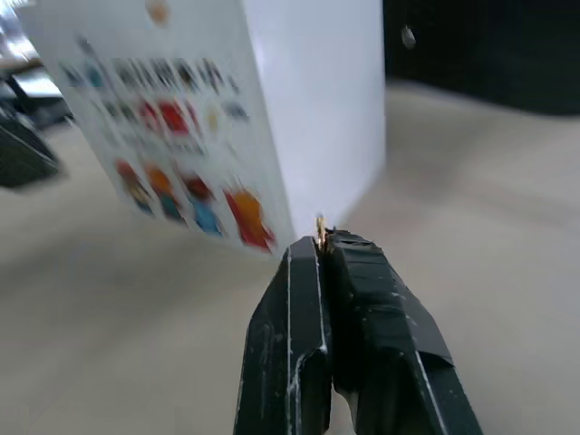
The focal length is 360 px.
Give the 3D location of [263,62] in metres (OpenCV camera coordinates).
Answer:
(-0.008, -0.057, 0.131)

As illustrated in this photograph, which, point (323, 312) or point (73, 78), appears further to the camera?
point (73, 78)

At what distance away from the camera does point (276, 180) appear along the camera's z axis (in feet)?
0.523

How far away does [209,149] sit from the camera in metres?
0.172

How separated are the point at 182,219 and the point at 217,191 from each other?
4.9 centimetres

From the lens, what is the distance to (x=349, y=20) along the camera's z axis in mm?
173

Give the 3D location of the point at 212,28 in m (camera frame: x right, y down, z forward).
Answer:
(-0.027, -0.070, 0.131)

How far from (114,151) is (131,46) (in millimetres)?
84

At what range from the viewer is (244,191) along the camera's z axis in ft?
0.577

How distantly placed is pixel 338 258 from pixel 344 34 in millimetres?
137

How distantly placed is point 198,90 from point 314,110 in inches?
2.04

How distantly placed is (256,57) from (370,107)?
0.099 metres

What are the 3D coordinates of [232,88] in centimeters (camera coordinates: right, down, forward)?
(-2.1, -5.2, 14.3)

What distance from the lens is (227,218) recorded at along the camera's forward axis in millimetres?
197

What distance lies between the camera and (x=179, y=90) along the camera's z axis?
0.525 ft

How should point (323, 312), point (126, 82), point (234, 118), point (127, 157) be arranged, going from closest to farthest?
point (323, 312) < point (234, 118) < point (126, 82) < point (127, 157)

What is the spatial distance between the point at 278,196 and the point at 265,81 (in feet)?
0.169

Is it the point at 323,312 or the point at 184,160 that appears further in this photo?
the point at 184,160

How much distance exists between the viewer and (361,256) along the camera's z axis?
0.076 m

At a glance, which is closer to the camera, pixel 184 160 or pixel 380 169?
pixel 184 160

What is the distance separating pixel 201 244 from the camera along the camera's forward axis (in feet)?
0.753

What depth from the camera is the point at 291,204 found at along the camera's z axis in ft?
0.539

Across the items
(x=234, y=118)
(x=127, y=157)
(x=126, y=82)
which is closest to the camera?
(x=234, y=118)
